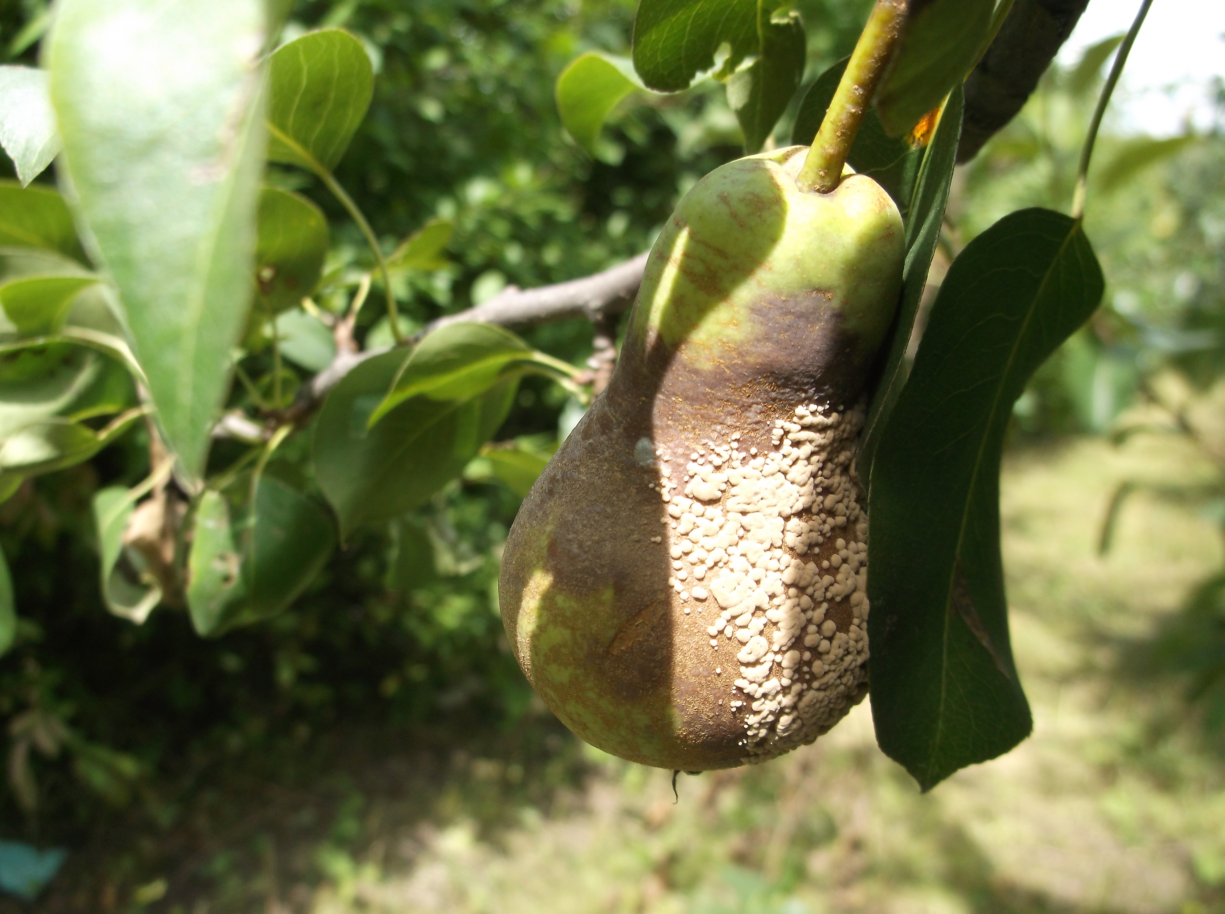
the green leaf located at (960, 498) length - 8.9 centimeters
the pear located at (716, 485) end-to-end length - 9.0 centimeters
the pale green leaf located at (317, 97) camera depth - 21.2 centimeters
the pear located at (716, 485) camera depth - 16.2 centimeters
